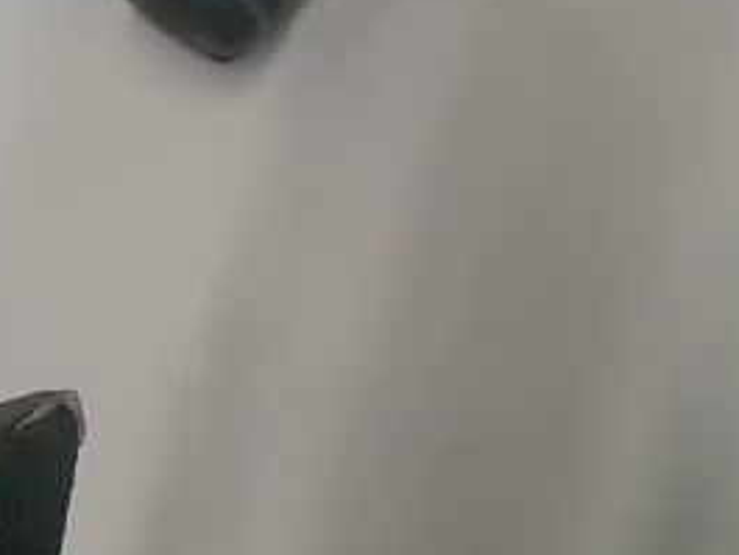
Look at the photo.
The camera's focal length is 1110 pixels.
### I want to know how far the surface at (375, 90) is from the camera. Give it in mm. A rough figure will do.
208

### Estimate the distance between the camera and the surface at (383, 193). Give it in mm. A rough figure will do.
200

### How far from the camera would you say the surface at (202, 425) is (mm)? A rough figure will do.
194

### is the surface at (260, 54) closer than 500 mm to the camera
Yes.

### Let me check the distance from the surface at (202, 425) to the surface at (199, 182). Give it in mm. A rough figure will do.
47

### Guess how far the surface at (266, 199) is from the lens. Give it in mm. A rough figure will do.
205

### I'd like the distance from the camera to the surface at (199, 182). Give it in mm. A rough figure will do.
209

